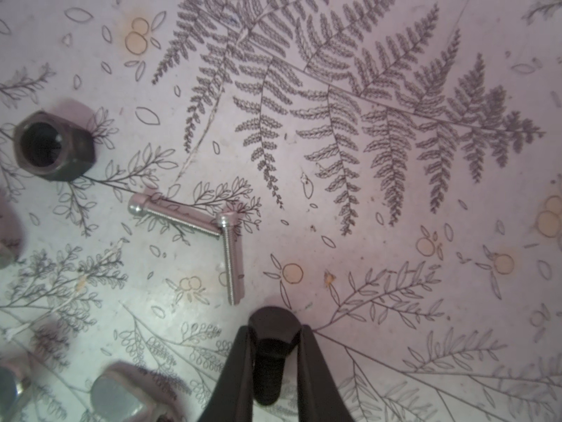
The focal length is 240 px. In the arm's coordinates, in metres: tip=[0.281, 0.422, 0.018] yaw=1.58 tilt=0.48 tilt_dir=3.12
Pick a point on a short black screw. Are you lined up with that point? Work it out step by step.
Short black screw: at (272, 365)
Where the gripper would land: (277, 335)
Error right in the picture ≈ -0.003 m
Error up in the picture ≈ 0.005 m, ignoring height (the point only appears below the landing spot because of the viewpoint)
Picture right, in the arm's axes = (cos(yaw), sin(yaw)) = (cos(1.58), sin(1.58)) = (-0.009, 1.000)
Picture up, in the arm's axes = (-sin(yaw), cos(yaw)) = (-1.000, -0.009)
Move = error right × picture right + error up × picture up = -0.003 × (-0.009, 1.000) + 0.005 × (-1.000, -0.009) = (-0.005, -0.003) m
New position = tip + move = (0.281, 0.422) + (-0.005, -0.003) = (0.276, 0.419) m
Length of the move = √((-0.005)² + (-0.003)²) = 0.006 m
Lined up (within 0.02 m)? 0.006 < 0.02, so yes
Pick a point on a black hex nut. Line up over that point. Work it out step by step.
Black hex nut: at (52, 146)
Where the gripper would land: (277, 335)
Error right in the picture ≈ -0.091 m
Error up in the picture ≈ 0.072 m
Picture right, in the arm's axes = (cos(yaw), sin(yaw)) = (cos(1.58), sin(1.58)) = (-0.009, 1.000)
Picture up, in the arm's axes = (-sin(yaw), cos(yaw)) = (-1.000, -0.009)
Move = error right × picture right + error up × picture up = -0.091 × (-0.009, 1.000) + 0.072 × (-1.000, -0.009) = (-0.071, -0.092) m
New position = tip + move = (0.281, 0.422) + (-0.071, -0.092) = (0.210, 0.330) m
Length of the move = √((-0.071)² + (-0.092)²) = 0.116 m
Lined up before moving (within 0.02 m)? 0.116 ≥ 0.02, so no
